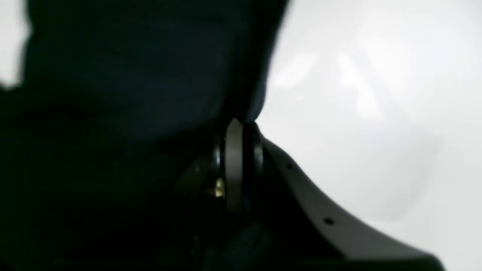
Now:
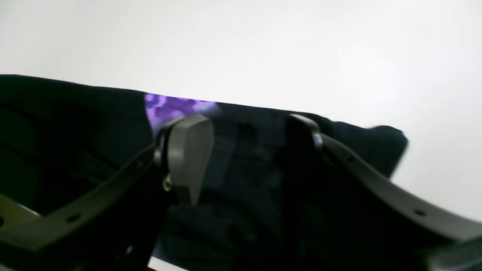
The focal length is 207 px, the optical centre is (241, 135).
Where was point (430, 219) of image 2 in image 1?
on the gripper
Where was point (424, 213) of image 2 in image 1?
on the gripper
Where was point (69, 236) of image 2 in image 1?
on the gripper
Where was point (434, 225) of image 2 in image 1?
on the gripper
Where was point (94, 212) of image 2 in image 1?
on the gripper
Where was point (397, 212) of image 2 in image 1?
on the gripper
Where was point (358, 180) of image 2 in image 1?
on the gripper
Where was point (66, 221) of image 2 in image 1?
on the gripper
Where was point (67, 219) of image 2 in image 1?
on the gripper
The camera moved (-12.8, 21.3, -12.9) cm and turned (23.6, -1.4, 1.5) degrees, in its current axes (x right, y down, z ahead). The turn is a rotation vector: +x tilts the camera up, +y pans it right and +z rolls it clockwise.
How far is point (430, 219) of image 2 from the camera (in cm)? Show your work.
Same point in image 1: it moves with the camera, so can't triangulate
Depth ~ 4.8 cm
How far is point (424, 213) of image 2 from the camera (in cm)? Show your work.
Same point in image 1: it moves with the camera, so can't triangulate
Depth ~ 5.0 cm
